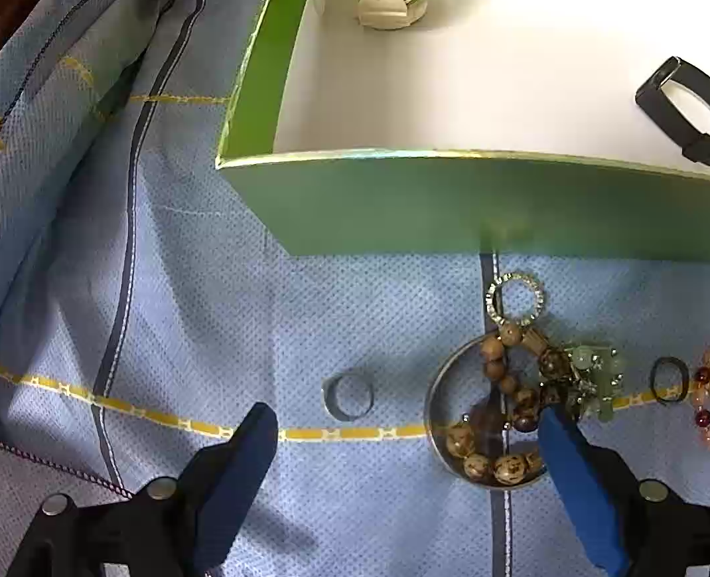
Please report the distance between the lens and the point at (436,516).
Its depth is about 125 millimeters.

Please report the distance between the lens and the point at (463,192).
Its depth is about 103 millimeters.

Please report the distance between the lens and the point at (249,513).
Its depth is about 131 millimeters.

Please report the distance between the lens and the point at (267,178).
Its depth is about 100 millimeters.

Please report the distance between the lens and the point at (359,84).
Its depth is about 176 millimeters.

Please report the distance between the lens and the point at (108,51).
Its depth is about 161 millimeters.

